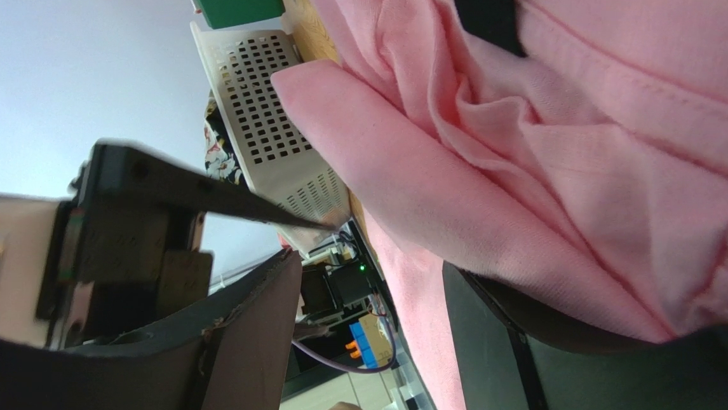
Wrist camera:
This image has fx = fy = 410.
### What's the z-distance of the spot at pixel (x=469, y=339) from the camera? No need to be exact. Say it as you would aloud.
One hundred six millimetres.

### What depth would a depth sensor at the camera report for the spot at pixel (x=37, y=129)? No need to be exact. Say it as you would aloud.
Six hundred thirty-two millimetres.

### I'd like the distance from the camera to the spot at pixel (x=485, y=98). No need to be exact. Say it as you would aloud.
One hundred eighteen millimetres.

